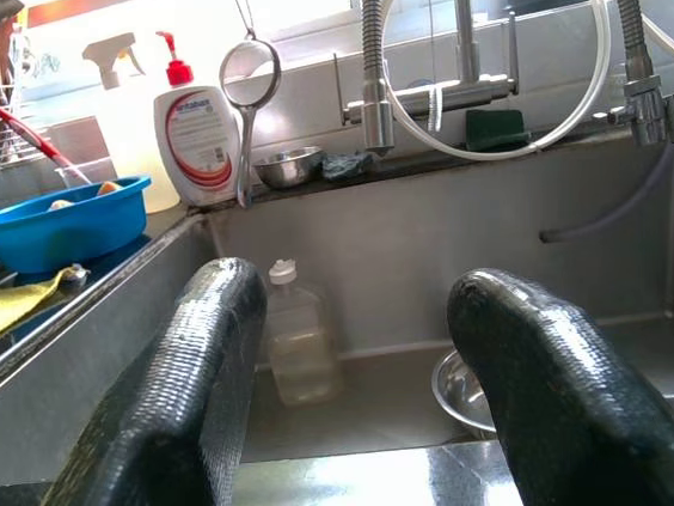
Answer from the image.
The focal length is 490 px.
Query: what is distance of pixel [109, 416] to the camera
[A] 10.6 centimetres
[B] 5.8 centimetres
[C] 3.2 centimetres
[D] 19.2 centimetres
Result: B
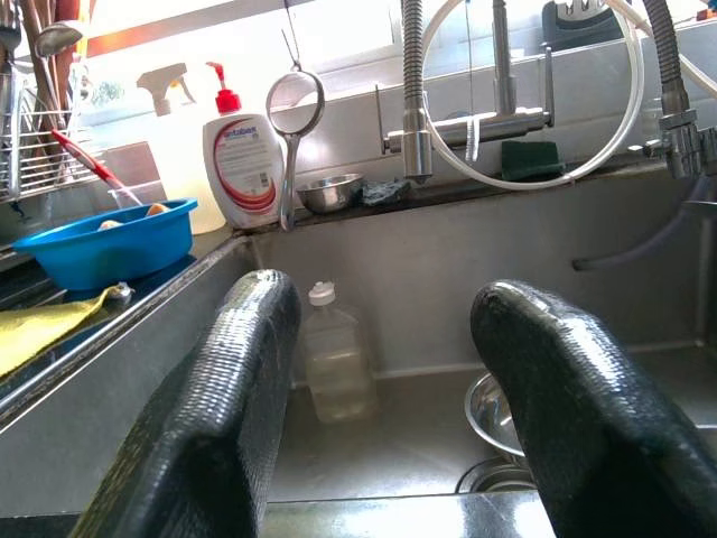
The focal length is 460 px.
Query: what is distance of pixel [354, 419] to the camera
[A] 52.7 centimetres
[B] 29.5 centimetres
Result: A
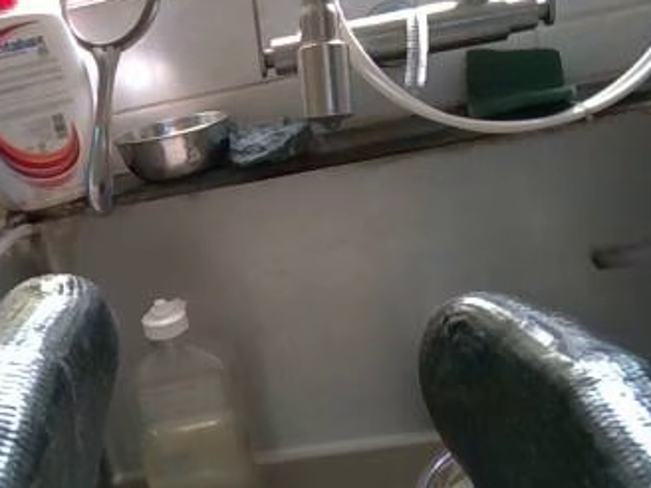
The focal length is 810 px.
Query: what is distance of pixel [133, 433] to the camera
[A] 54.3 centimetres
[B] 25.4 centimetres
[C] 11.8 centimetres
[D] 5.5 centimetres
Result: A
